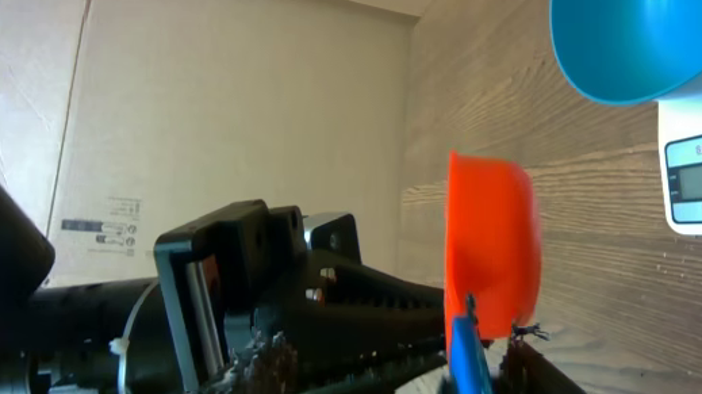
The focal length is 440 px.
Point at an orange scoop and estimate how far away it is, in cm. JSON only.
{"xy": [494, 230], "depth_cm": 12.2}
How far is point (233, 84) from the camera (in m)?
0.88
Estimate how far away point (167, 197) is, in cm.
84.6
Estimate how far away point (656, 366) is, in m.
0.32
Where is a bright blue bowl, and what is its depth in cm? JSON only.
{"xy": [675, 27], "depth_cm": 28.1}
